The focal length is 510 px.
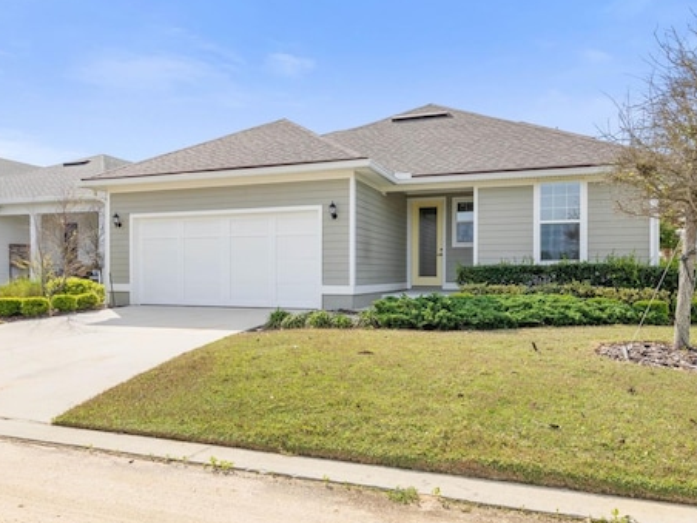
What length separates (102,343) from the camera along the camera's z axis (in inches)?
330

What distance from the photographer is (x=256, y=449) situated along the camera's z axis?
13.3ft

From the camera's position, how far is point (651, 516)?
9.73 ft

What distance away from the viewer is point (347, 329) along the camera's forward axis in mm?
8767

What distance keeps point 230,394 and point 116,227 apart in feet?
31.9

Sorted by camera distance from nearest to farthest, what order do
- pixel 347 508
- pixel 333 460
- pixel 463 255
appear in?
pixel 347 508, pixel 333 460, pixel 463 255

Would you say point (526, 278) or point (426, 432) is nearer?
point (426, 432)

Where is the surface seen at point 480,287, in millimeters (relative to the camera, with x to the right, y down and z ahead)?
(2878, 571, 11018)

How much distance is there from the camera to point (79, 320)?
11.2 meters

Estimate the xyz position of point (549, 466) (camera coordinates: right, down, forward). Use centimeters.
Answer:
(138, 141, 347)

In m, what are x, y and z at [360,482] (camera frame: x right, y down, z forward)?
(0.08, 1.51, 3.47)

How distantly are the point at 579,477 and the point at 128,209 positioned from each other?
12519 mm

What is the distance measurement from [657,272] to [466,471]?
877 cm

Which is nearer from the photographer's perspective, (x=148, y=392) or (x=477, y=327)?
(x=148, y=392)

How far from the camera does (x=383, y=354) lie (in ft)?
21.2

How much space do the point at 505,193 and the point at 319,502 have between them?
10.4 meters

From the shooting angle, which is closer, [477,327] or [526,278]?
[477,327]

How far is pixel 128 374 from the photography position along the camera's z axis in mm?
6356

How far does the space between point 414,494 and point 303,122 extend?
12.3 metres

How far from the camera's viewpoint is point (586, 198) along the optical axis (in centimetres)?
1167

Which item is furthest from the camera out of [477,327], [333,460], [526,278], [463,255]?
[463,255]

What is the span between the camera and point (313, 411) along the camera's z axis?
4.58 m

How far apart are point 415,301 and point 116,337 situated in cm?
542
